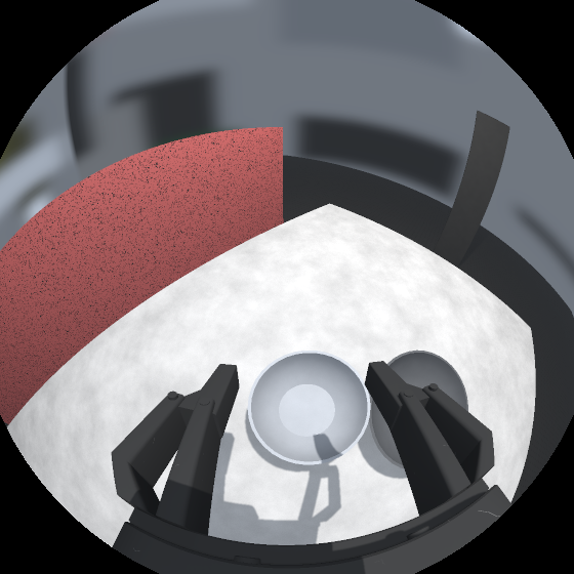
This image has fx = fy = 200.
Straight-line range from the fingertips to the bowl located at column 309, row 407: 111mm.
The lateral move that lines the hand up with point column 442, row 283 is 312mm right.
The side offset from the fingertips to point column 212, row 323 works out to 112mm left.
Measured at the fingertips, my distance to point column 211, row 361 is 161mm.
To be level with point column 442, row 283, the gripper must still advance 222mm.
